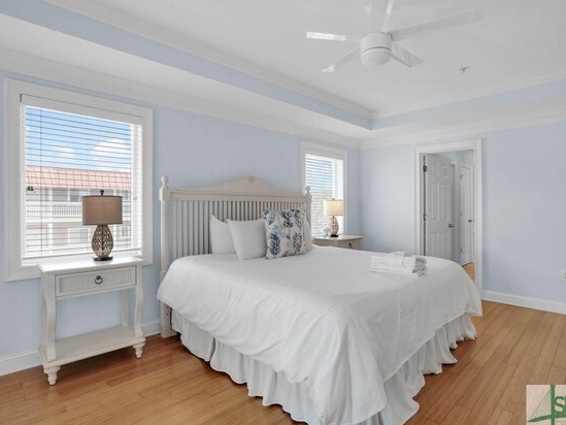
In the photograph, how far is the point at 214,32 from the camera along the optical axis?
8.64 ft

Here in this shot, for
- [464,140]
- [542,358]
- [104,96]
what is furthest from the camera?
[464,140]

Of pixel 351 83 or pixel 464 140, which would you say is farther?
pixel 464 140

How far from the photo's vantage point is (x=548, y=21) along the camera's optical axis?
91.6 inches

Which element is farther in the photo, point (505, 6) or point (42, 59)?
point (42, 59)

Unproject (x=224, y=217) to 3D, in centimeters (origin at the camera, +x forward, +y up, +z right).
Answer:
(359, -5, -62)

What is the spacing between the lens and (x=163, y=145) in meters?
3.30

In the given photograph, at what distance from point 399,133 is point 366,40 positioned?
9.80ft

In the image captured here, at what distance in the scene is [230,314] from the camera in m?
2.27

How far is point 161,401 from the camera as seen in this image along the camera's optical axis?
7.02ft

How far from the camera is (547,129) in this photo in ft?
12.0

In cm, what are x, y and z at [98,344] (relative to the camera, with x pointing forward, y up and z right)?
(261, -99, -139)

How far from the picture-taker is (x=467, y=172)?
21.2 ft

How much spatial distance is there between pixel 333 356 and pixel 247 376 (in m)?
0.91

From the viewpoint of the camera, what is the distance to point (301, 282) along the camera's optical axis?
6.99 feet

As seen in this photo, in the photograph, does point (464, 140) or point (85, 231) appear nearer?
point (85, 231)

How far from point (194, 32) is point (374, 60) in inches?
57.6

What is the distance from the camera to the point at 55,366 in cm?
237

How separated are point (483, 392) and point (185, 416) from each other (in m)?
1.87

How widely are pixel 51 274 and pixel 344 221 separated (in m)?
3.90

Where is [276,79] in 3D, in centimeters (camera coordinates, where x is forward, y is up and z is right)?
(341, 136, -6)

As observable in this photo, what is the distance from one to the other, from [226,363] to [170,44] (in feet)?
8.18

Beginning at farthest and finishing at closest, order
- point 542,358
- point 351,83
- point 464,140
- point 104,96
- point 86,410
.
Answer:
1. point 464,140
2. point 351,83
3. point 104,96
4. point 542,358
5. point 86,410
